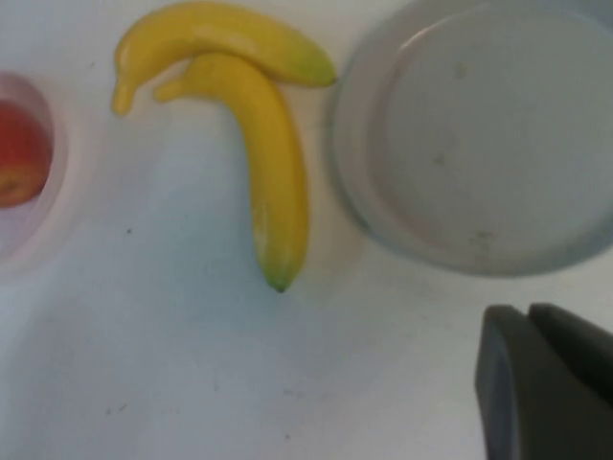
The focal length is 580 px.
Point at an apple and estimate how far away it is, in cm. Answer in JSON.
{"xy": [26, 148], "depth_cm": 42.3}
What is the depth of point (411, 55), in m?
0.377
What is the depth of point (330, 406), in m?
0.332
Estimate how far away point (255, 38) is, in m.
0.396
